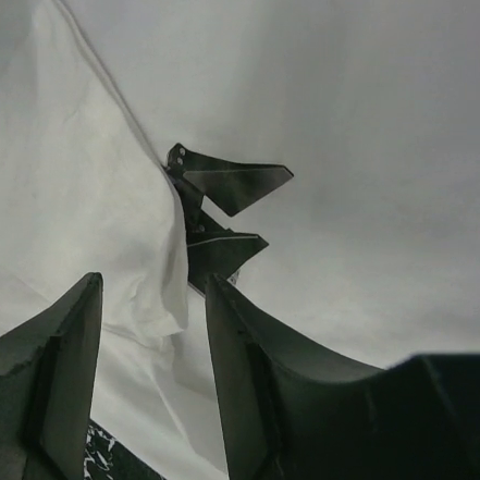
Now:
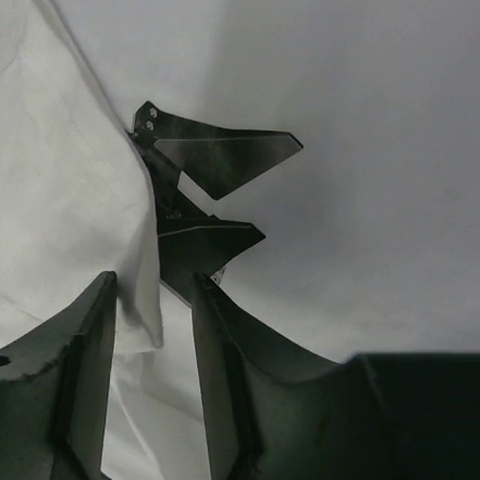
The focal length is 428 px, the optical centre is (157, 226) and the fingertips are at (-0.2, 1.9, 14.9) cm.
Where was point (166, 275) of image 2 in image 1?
[193, 278]
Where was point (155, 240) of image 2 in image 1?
[184, 249]
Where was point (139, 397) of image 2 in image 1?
[172, 382]
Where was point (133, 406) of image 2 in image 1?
[167, 390]
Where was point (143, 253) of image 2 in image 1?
[173, 260]
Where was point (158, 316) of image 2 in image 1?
[185, 312]
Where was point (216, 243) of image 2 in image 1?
[230, 250]
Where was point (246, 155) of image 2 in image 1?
[252, 182]
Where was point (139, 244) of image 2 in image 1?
[169, 252]
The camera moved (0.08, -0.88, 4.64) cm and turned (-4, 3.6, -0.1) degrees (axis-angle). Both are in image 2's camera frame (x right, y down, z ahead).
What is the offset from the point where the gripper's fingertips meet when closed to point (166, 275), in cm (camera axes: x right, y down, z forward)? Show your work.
Match in image 1: (193, 278)
Lens distortion: small
Without the rotation = (193, 278) rotated by (4, -3.6, 0.1) degrees = (166, 248)
Shift in y = 248 − 275 = -27 px
Pixels from centre = 248 − 226 = 22 px
Depth = (focal length × move down − pixels from centre × move ahead) / shift = (428 × (-0.88) − 22 × 4.64) / (-27) = (-376.64 − 102.08) / (-27) = -478.72 / (-27) = 17.7 cm
Right of the camera = (x − centre x) × depth / focal length = (166 − 157) × 17.7 / 428 = 0.4 cm
Down from the camera = (y − centre y) × depth / focal length = (275 − 226) × 17.7 / 428 = 2.0 cm
Offset = (right, down, depth) − fingertips = (0.4, 2.0, 17.7) − (-0.2, 1.9, 14.9) = (0.6, 0.1, 2.8) cm
Between the fingers? no
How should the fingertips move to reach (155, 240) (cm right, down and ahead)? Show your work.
Match in image 1: (184, 249)
Lens distortion: small
Without the rotation = (184, 249) rotated by (4, -3.6, 0.1) degrees = (157, 219)
Shift in y = 219 − 240 = -21 px
Pixels from centre = 219 − 226 = -7 px
Depth = (focal length × move down − pixels from centre × move ahead) / shift = (428 × (-0.88) − (-7) × 4.64) / (-21) = (-376.64 − (-32.48)) / (-21) = -344.16 / (-21) = 16.4 cm
Right of the camera = (x − centre x) × depth / focal length = (155 − 157) × 16.4 / 428 = -0.1 cm
Down from the camera = (y − centre y) × depth / focal length = (240 − 226) × 16.4 / 428 = 0.5 cm
Offset = (right, down, depth) − fingertips = (-0.1, 0.5, 16.4) − (-0.2, 1.9, 14.9) = (0.1, -1.4, 1.5) cm
Between the fingers? no
